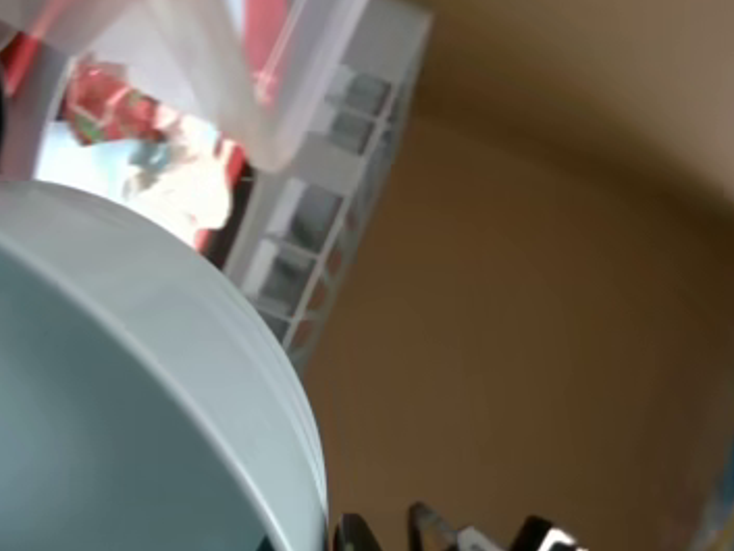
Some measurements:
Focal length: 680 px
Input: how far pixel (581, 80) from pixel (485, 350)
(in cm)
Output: 45.6 cm.
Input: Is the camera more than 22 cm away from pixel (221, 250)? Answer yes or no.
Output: Yes.
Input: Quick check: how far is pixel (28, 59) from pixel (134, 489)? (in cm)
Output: 15.3 cm.
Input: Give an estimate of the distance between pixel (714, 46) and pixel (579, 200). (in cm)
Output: 43.4 cm.
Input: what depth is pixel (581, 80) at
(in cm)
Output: 82.8 cm.
